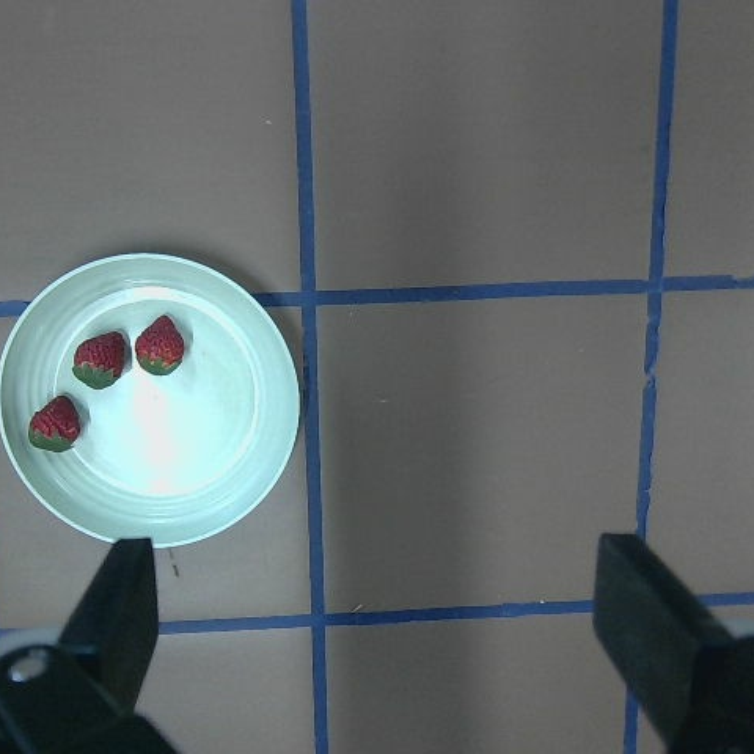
The gripper must shift which way to line up with the plate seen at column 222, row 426, left or right?
=> left
What's the approach distance from the fingertips to the plate in cm? Number only.
=> 34.0
